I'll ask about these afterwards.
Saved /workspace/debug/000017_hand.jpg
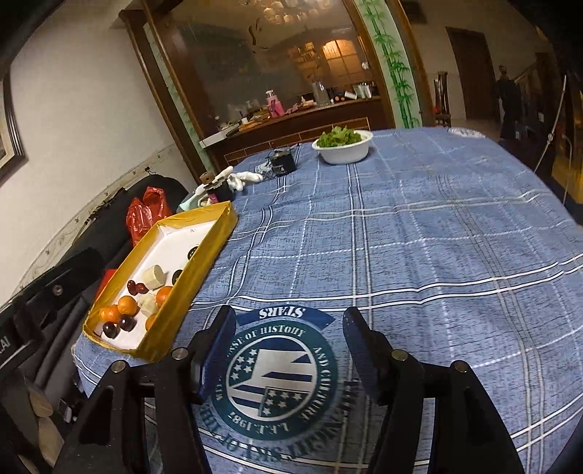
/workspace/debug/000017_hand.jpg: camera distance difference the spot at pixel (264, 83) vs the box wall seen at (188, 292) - 34.6 inches
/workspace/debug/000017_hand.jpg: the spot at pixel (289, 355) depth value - 7.1 inches
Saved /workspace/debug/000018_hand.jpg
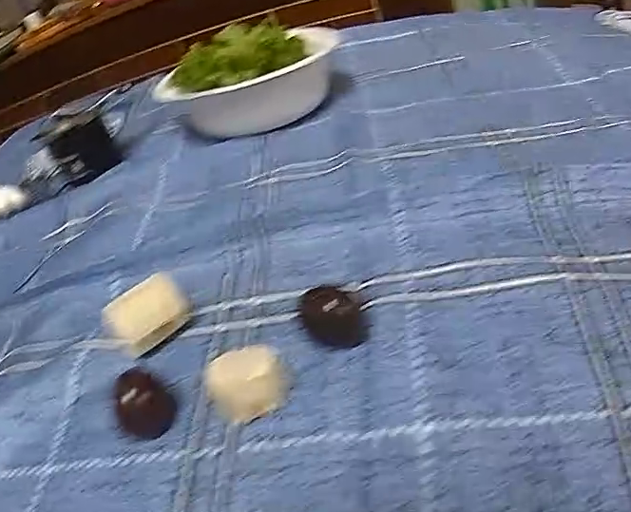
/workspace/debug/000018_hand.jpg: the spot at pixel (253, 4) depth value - 43.0 inches
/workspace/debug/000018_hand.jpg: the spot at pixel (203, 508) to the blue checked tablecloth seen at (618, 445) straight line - 5.5 inches
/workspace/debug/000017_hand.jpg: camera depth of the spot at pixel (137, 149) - 51.4 inches
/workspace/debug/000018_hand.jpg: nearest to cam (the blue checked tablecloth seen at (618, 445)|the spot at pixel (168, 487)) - The blue checked tablecloth seen at (618, 445)
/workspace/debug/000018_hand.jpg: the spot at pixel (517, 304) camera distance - 8.8 inches
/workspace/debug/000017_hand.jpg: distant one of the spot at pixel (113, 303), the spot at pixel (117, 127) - The spot at pixel (117, 127)
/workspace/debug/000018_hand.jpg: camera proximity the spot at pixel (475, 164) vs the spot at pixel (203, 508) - The spot at pixel (203, 508)
